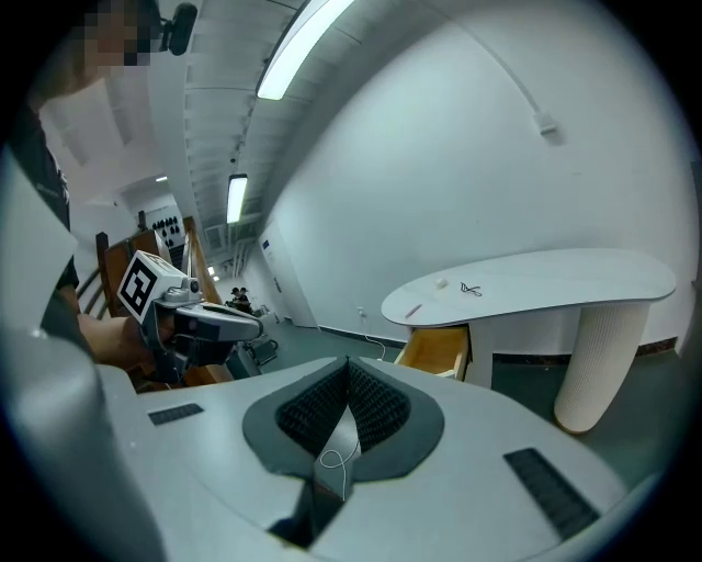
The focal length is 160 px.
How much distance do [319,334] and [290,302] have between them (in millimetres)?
1015

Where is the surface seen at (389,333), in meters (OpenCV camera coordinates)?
(0.398, 0.555, 1.617)

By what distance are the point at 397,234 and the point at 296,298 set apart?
2.307 metres

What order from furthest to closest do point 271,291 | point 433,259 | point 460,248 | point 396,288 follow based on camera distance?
point 271,291, point 396,288, point 433,259, point 460,248

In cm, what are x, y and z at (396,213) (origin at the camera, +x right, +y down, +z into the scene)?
(32.5, -46.4, 111.0)

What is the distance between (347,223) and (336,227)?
0.163 m

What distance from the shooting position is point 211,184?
65.29 inches

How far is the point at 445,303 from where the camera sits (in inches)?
22.69

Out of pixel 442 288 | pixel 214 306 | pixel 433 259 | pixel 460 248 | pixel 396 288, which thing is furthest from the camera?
pixel 396 288

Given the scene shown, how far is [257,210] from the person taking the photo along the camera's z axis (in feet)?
9.227

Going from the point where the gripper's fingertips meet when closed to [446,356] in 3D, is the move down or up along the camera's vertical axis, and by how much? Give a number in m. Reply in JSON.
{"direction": "down", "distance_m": 0.265}

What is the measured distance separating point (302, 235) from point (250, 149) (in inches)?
48.98

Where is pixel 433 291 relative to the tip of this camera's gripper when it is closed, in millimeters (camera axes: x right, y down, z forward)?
(392, 6, 613)

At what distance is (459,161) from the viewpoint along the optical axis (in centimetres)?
70.6

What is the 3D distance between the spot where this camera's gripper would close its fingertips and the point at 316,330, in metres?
2.910

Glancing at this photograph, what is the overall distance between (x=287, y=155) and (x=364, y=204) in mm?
1354

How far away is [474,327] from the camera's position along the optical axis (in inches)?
21.10

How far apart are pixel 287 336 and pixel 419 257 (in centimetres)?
283.0

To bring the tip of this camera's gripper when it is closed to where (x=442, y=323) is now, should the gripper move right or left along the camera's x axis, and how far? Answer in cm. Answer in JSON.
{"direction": "right", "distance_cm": 29.7}

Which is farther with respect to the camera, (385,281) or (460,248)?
(385,281)

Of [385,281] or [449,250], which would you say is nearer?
[449,250]

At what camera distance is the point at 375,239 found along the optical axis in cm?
132.2

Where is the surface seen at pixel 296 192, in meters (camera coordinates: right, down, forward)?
(-0.662, -1.054, 1.841)

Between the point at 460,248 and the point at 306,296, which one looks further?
the point at 306,296

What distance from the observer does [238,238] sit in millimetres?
3437

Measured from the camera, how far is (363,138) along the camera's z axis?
102.4 centimetres

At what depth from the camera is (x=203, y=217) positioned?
221.9cm
